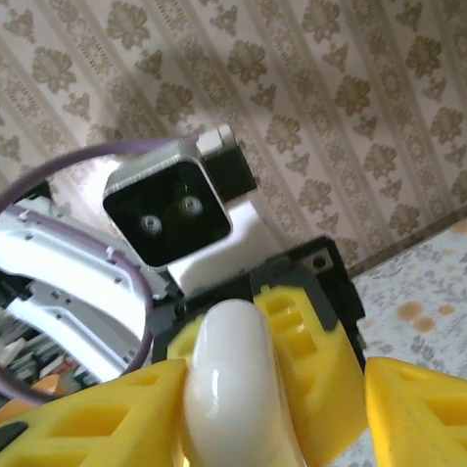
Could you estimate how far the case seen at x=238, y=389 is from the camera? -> 3.0 inches
